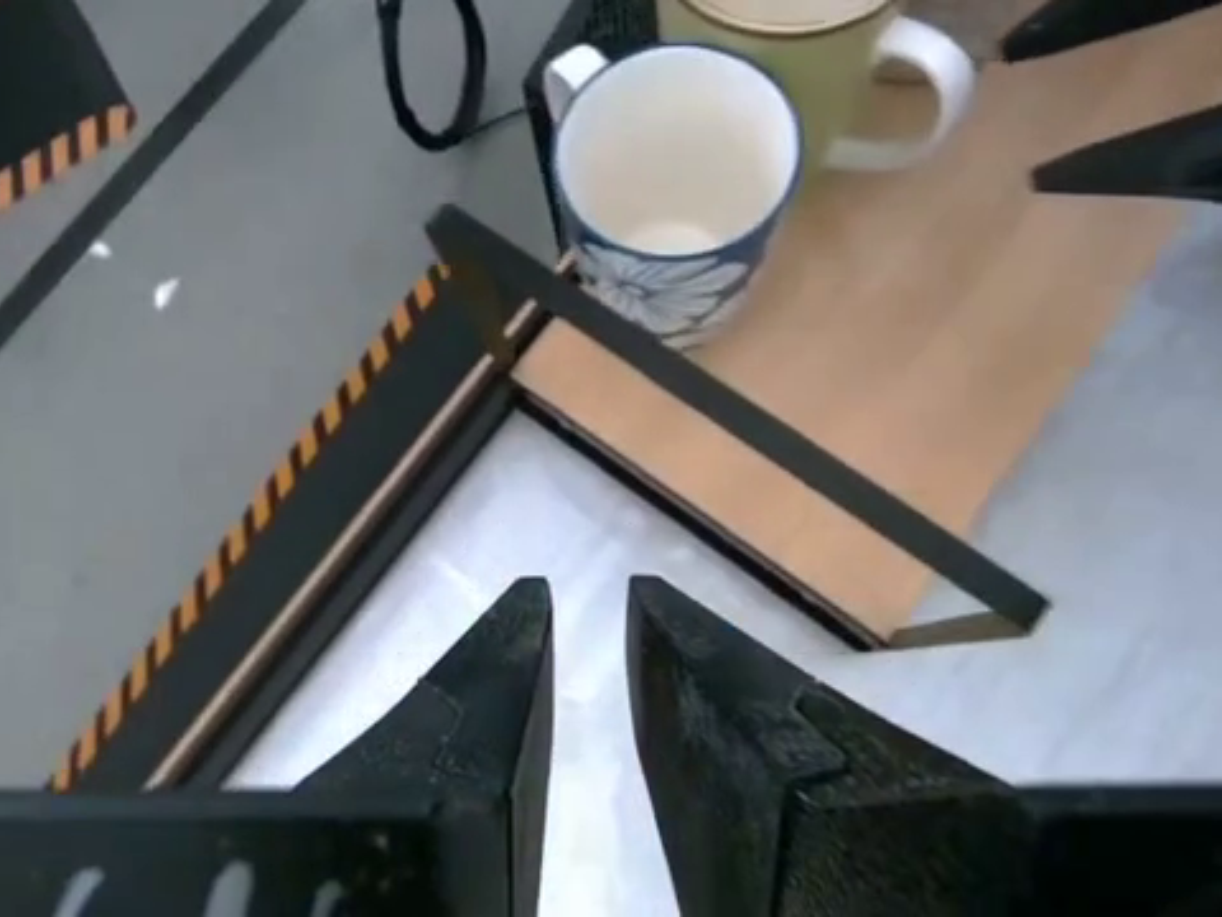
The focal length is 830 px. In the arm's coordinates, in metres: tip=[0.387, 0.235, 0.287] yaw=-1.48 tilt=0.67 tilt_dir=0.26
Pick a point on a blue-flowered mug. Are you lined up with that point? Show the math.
Blue-flowered mug: pixel (681, 128)
Spot straight below the gripper: (633, 696)
Error right in the picture ≈ 0.026 m
Error up in the picture ≈ 0.179 m
Picture right, in the arm's axes = (cos(yaw), sin(yaw)) = (cos(-1.48), sin(-1.48)) = (0.091, -0.996)
Picture up, in the arm's axes = (-sin(yaw), cos(yaw)) = (0.996, 0.091)
Move = error right * picture right + error up * picture up = 0.026 * (0.091, -0.996) + 0.179 * (0.996, 0.091) = (0.181, -0.010) m
Target = tip + move = (0.387, 0.235) + (0.181, -0.010) = (0.568, 0.225) m
Distance to move = sqrt(0.181^2 + (-0.010)^2) = 0.181 m
Lined up (within 0.02 m)? 0.181 >= 0.02, so no
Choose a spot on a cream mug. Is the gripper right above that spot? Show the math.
Cream mug: pixel (821, 42)
Spot straight below the gripper: (633, 696)
Error right in the picture ≈ 0.072 m
Error up in the picture ≈ 0.199 m
Picture right, in the arm's axes = (cos(yaw), sin(yaw)) = (cos(-1.48), sin(-1.48)) = (0.091, -0.996)
Picture up, in the arm's axes = (-sin(yaw), cos(yaw)) = (0.996, 0.091)
Move = error right * picture right + error up * picture up = 0.072 * (0.091, -0.996) + 0.199 * (0.996, 0.091) = (0.205, -0.054) m
Target = tip + move = (0.387, 0.235) + (0.205, -0.054) = (0.592, 0.181) m
Distance to move = sqrt(0.205^2 + (-0.054)^2) = 0.212 m
Lined up (within 0.02 m)? 0.212 >= 0.02, so no
